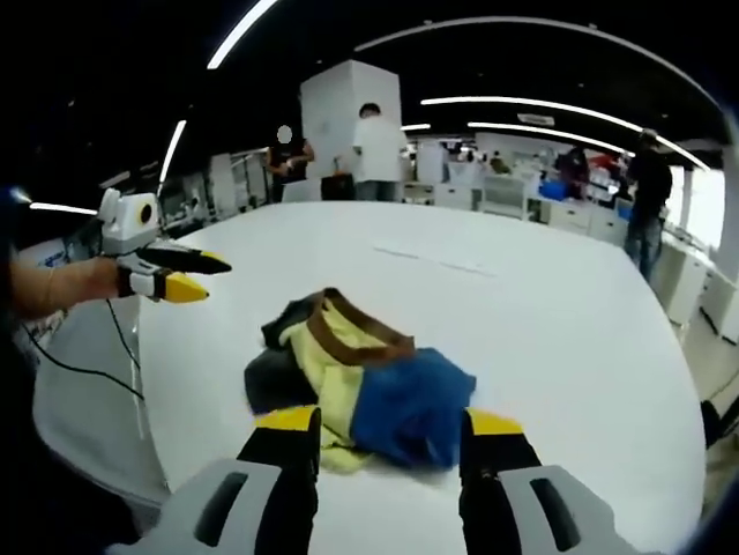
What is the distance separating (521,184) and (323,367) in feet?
7.347

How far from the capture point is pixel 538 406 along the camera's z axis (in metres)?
0.190

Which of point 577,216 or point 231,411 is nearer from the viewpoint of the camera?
point 231,411

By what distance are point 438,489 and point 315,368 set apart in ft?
0.492

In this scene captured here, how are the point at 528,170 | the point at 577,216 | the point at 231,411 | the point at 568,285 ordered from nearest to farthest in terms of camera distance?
1. the point at 231,411
2. the point at 568,285
3. the point at 577,216
4. the point at 528,170

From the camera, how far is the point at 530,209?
6.089 ft

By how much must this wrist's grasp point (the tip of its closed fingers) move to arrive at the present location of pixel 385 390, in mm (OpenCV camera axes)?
(-10, 17, 54)

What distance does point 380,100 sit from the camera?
2.497 m

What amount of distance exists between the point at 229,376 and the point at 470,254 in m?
0.522

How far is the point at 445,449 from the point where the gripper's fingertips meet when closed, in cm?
6.7

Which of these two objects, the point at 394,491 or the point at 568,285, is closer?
the point at 394,491

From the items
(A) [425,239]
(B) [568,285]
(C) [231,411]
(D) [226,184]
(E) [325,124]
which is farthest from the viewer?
(D) [226,184]

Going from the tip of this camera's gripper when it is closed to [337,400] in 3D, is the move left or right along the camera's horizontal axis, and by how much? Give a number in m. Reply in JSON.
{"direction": "left", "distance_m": 0.049}

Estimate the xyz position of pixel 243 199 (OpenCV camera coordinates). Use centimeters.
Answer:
(-329.6, -227.7, 472.0)

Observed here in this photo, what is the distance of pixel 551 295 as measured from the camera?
1.194ft

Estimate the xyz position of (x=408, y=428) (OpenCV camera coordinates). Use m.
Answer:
(0.018, 0.097, 0.162)

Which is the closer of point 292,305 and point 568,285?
point 292,305

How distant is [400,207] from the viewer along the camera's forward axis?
43.13 inches

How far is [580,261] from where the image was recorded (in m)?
0.494

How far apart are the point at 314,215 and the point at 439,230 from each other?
64.5 centimetres

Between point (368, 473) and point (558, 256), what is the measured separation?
2.137 feet

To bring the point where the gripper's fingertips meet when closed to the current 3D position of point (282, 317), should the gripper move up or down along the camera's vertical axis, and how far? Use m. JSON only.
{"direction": "up", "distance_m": 0.029}

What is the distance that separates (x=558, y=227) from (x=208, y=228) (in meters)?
2.779

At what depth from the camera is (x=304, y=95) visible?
7.950ft

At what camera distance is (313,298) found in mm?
285

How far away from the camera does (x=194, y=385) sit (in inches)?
8.94

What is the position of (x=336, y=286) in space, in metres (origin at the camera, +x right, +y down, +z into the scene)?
(-0.085, -0.019, 0.434)
